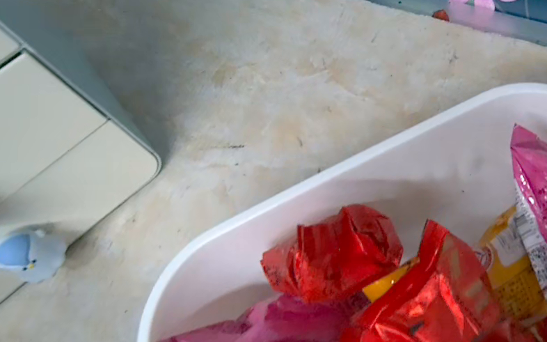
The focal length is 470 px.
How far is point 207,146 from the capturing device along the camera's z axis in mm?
350

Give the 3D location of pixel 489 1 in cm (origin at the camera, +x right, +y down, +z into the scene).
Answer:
(16.1, -12.0, 33.8)

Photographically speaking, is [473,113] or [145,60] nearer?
[473,113]

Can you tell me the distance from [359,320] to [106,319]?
189mm

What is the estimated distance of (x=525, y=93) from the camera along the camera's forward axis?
0.22 metres

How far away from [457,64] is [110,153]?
0.742 ft

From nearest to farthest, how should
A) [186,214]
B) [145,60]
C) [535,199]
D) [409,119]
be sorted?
[535,199] → [409,119] → [186,214] → [145,60]

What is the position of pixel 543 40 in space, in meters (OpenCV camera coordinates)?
(0.188, -0.088, 0.303)

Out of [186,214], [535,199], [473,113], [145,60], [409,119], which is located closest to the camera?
[535,199]

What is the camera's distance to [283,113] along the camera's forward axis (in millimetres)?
342

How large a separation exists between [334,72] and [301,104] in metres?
0.03

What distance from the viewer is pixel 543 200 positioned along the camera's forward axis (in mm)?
192

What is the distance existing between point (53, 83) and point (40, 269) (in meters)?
0.10

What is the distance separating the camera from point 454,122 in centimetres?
22.5

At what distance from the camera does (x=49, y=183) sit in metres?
0.31

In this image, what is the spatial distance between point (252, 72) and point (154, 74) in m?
0.07

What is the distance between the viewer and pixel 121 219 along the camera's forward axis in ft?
1.14

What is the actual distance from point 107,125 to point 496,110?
217 mm

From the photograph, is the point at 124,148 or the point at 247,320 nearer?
the point at 247,320

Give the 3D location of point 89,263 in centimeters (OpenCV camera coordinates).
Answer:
(-11.0, 5.7, 33.9)

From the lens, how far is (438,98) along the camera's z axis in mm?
307

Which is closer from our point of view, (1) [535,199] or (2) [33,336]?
(1) [535,199]

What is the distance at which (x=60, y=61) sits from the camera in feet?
1.00
